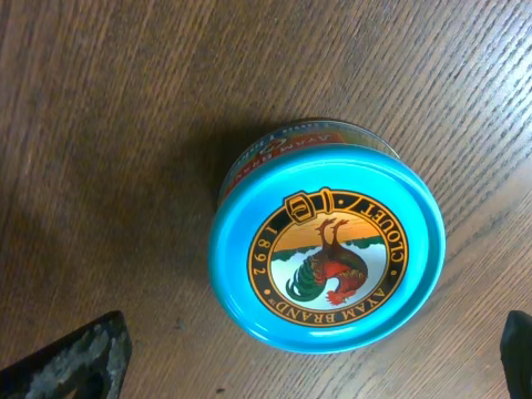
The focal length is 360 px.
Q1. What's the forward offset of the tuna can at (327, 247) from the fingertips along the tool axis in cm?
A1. 2.1 cm.

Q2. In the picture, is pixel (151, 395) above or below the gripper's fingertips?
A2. Below.

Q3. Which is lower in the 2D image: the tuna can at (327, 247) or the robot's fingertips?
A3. The robot's fingertips.

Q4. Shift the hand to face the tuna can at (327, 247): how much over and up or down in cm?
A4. 0.3 cm to the right / 1.3 cm up.

